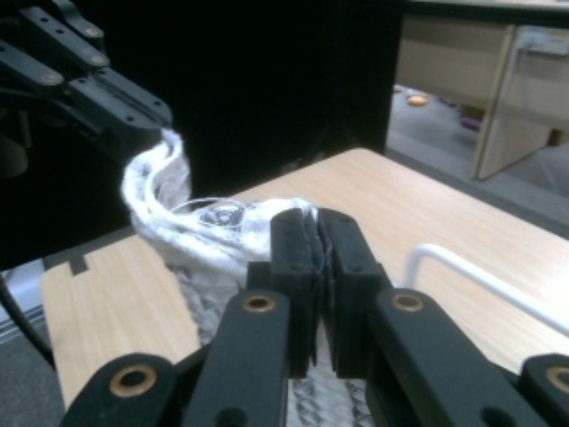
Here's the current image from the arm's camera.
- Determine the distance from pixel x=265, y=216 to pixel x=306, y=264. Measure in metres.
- 0.041 m
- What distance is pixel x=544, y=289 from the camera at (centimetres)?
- 44.9 cm
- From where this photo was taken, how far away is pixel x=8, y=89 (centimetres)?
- 14.5 cm
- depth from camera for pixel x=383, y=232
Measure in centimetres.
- 54.8 cm
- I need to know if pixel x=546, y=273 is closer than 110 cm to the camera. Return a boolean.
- True
